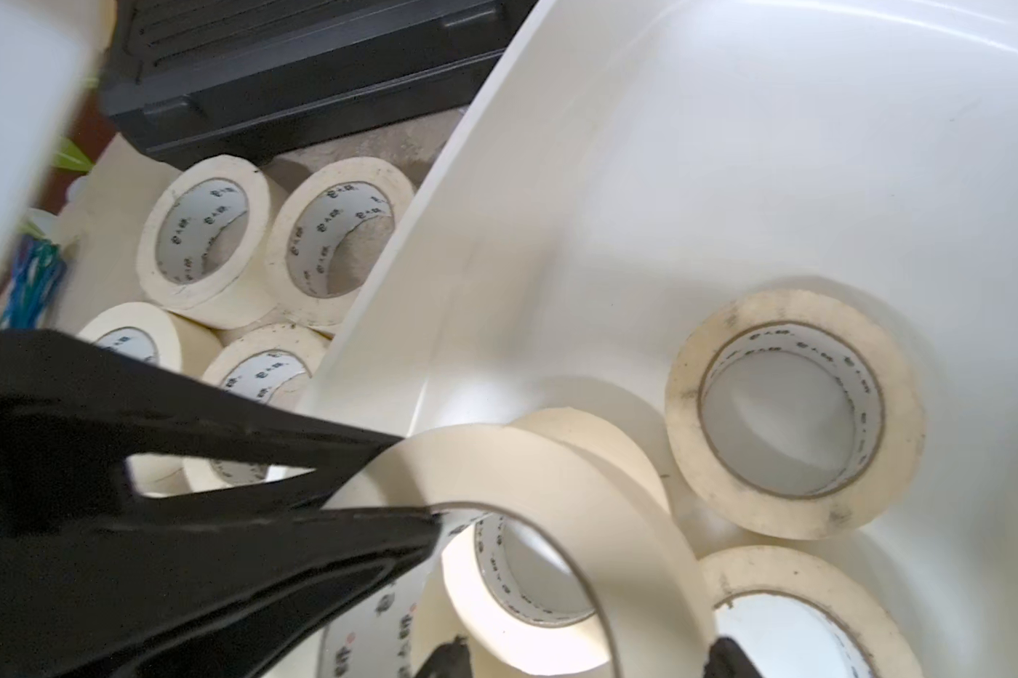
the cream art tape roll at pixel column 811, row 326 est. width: 11.2 centimeters
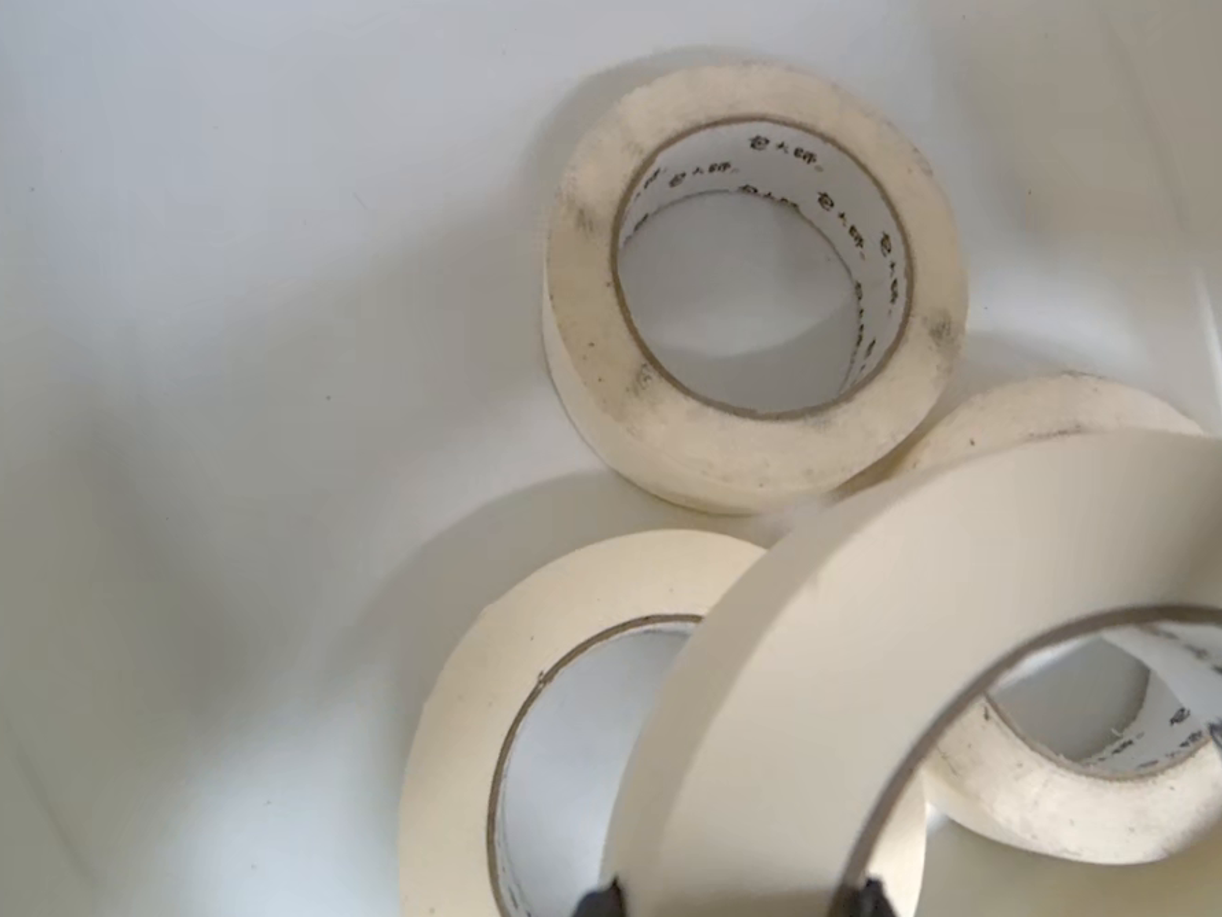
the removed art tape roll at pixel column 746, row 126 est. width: 11.2 centimeters
